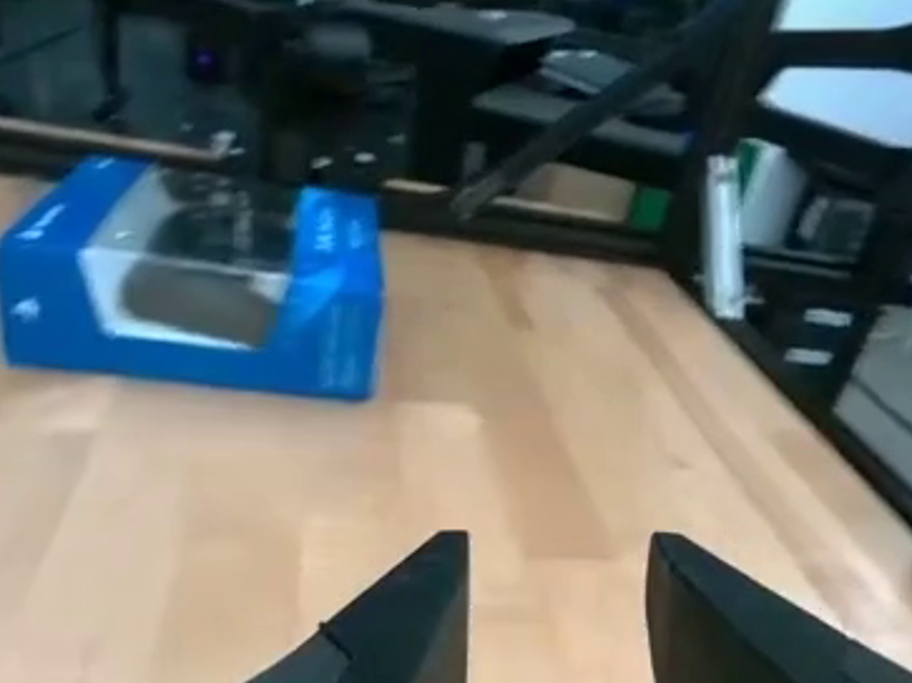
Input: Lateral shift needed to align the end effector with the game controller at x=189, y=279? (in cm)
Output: 15.7 cm left
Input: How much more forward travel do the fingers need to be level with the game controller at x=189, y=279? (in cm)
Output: 30.4 cm
